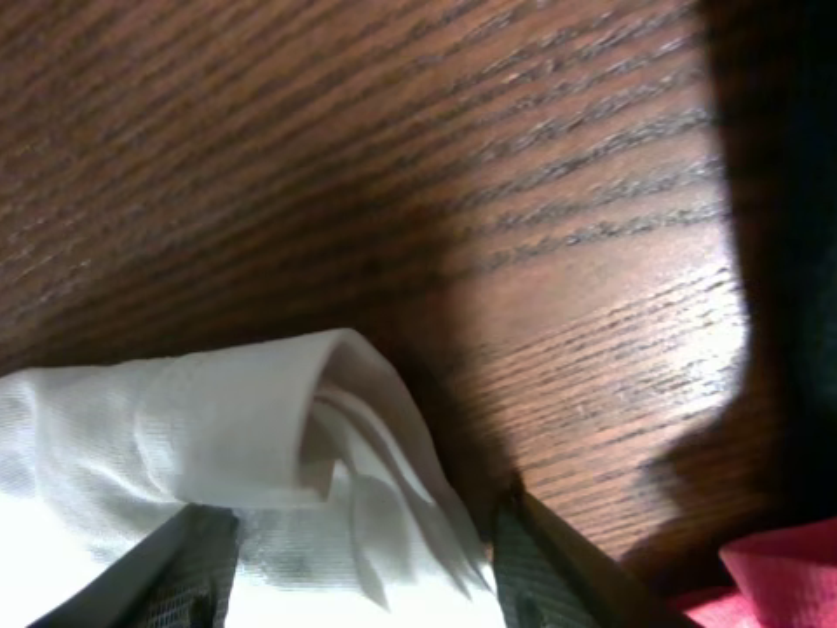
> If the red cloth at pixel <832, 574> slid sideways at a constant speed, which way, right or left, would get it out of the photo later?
left
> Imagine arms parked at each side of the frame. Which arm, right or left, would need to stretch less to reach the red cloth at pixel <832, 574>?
right
